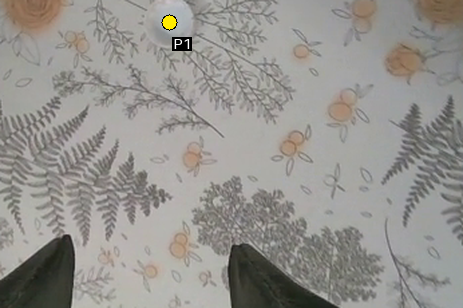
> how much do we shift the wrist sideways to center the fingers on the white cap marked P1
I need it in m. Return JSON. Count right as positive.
{"right_m": 0.009}
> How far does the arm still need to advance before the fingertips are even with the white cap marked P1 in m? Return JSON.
{"answer_m": 0.213}
